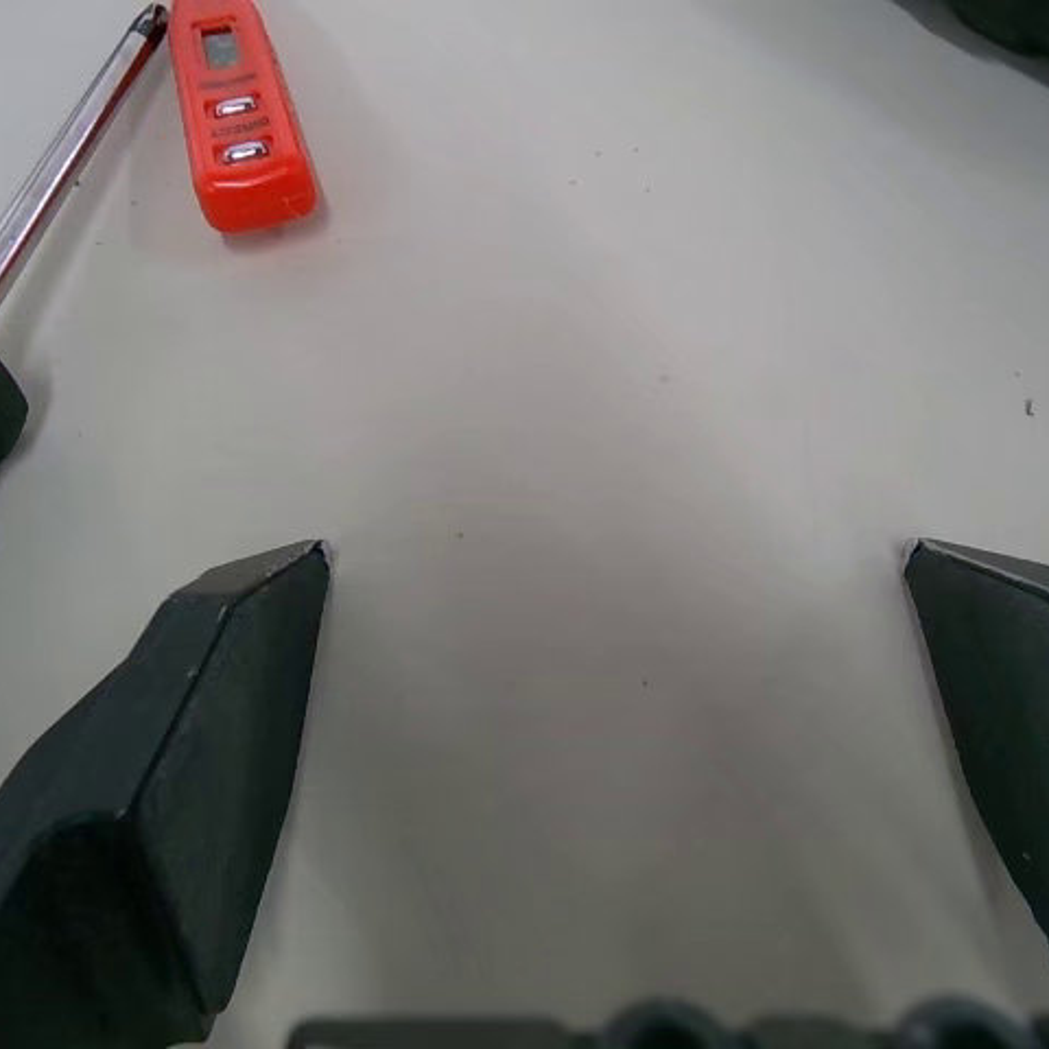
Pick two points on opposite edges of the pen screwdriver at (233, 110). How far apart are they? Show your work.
True size ≈ 1.8 cm
Opposite edges: (183, 128), (287, 93)
Size in pixels = √((287 − 183)² + (128 − 93)²) = 110 px
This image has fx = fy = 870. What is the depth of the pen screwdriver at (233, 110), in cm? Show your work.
Depth = focal length × true size / size in pixels = 870 × 1.8 / 110 = 14.2 cm
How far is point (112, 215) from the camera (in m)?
0.137
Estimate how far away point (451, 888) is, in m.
0.084
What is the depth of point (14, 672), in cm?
9.8
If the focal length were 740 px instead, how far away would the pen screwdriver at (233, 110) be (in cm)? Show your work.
Depth = focal length × true size / size in pixels = 740 × 1.8 / 110 = 12.1 cm
